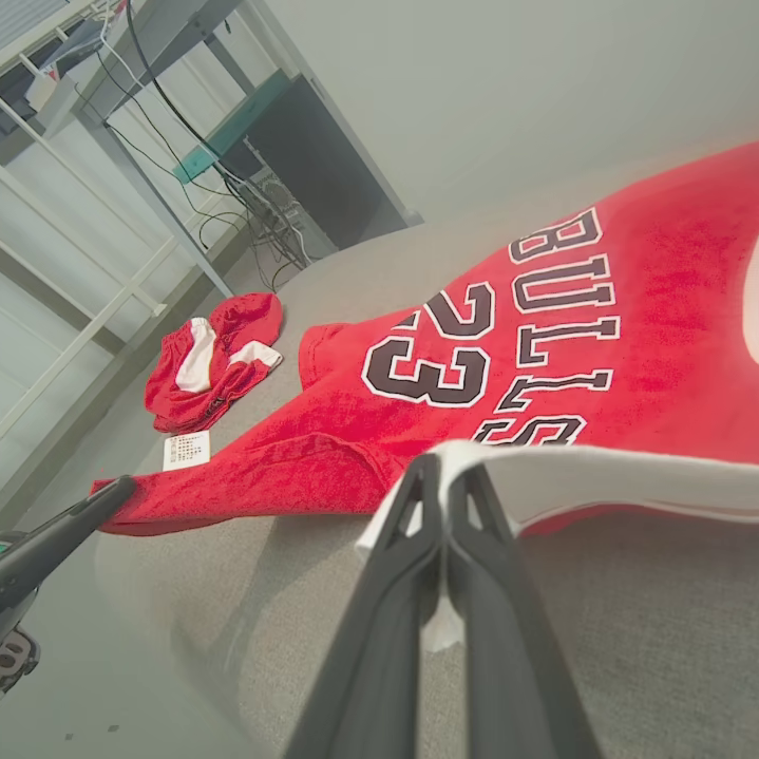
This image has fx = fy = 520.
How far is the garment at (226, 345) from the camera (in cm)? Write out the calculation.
Real span ≈ 18.3 cm
Edge pixels: (153, 412), (277, 300)
Span in pixels = √((277 − 153)² + (412 − 300)²) = 167 px
Depth = focal length × real span / span in pixels = 520 × 18.3 / 167 = 57.0 cm
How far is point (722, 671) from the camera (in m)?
0.174
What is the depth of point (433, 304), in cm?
33.3
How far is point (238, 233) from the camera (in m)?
1.738
